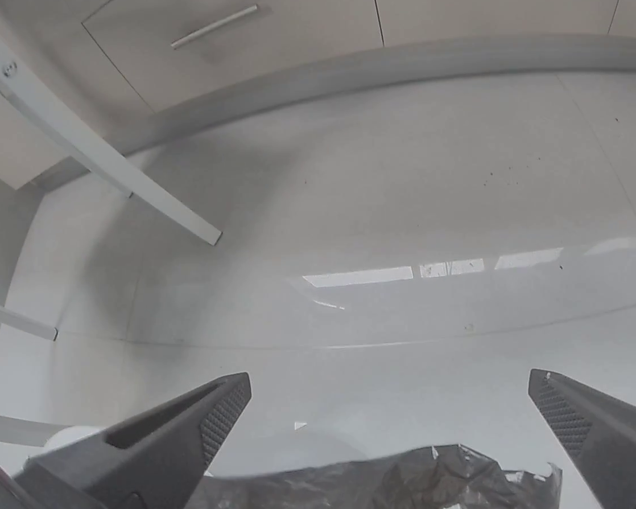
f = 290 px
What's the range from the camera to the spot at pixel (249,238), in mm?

455 mm

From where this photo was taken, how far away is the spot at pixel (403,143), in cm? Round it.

42 cm

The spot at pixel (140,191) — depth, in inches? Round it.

13 in

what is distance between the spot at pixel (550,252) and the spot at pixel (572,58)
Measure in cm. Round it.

41 cm

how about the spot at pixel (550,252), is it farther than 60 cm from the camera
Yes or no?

No

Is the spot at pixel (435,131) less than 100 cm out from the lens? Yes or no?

Yes

